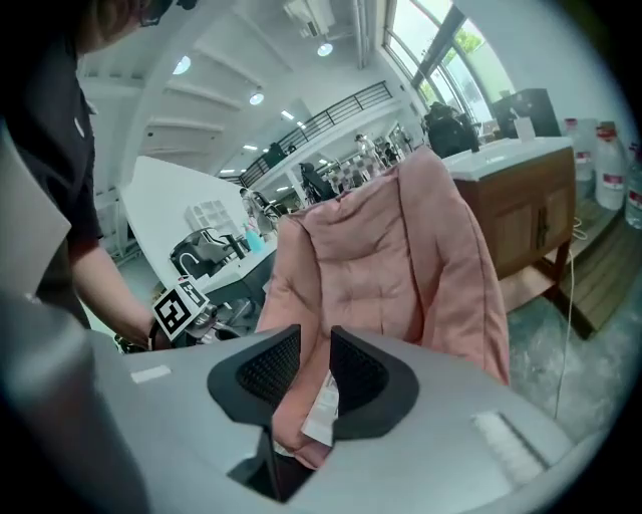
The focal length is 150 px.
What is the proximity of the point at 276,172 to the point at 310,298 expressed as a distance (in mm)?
6925

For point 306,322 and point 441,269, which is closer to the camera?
point 441,269

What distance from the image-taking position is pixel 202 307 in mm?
217

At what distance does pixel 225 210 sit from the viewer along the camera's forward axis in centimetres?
351.8

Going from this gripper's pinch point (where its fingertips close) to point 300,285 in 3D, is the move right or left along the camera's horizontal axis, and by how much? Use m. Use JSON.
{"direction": "left", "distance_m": 0.064}

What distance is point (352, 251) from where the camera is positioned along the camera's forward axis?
0.506 m

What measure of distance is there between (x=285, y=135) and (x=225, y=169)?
11.848ft

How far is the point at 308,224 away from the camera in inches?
23.13

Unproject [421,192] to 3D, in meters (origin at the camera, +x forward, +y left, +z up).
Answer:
(0.320, -0.254, 0.148)

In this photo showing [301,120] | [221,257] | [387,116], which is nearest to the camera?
[221,257]

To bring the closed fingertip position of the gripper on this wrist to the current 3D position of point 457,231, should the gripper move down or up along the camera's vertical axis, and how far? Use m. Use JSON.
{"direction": "up", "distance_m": 0.093}

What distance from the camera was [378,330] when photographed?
41.7cm

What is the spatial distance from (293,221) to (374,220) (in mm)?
343

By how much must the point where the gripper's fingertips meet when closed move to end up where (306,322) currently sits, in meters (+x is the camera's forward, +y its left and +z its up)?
(0.404, 0.040, -0.200)

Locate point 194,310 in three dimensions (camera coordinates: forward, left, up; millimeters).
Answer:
(198, 206, -97)

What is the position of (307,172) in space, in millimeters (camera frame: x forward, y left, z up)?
(2017, 172, 1143)

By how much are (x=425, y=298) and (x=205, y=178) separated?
5067mm

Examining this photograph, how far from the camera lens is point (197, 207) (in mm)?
2750

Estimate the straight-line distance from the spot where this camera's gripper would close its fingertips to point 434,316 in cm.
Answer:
29.2

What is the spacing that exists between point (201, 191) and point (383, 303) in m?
4.493

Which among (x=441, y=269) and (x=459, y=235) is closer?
(x=459, y=235)

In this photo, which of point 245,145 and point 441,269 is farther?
point 245,145

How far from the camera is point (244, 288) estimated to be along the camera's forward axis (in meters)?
0.540

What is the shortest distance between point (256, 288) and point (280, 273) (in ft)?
0.385

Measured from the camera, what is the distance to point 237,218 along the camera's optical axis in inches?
152.41

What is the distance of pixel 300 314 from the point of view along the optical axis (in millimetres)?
518

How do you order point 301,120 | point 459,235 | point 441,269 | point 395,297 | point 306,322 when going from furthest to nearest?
point 301,120 > point 306,322 > point 395,297 > point 441,269 > point 459,235
